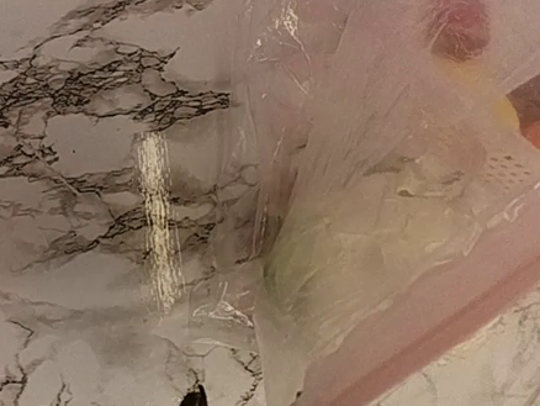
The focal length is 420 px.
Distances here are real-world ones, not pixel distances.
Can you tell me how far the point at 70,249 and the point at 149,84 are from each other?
11.6 centimetres

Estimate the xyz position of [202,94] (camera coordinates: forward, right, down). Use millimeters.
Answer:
(265, -44, -71)

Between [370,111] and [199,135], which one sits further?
[370,111]

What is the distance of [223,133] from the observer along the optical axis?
0.264 m

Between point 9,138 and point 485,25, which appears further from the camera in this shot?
point 485,25

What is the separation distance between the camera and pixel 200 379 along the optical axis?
0.227 metres

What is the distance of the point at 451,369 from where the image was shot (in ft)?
0.921

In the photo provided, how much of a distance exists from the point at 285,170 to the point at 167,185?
7.7 cm

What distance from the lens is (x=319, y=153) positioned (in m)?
0.277

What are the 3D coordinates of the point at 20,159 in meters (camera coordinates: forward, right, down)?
(0.220, -0.151, -0.026)

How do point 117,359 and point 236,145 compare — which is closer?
point 117,359

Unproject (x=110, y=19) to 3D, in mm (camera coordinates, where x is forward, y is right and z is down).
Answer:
(256, -110, -128)

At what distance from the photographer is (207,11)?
0.919 ft

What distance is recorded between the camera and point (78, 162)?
231mm

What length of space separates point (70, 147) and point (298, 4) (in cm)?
20.6

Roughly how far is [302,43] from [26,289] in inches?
9.99

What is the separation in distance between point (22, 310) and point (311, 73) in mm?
249

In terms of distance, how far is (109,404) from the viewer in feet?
0.680

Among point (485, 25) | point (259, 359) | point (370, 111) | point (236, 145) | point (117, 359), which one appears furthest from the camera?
point (485, 25)

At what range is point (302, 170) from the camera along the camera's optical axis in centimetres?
27.4

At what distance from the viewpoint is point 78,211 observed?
0.740ft

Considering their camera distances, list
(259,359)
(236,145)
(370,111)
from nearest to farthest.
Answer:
(259,359) → (236,145) → (370,111)

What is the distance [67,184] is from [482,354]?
12.92 inches
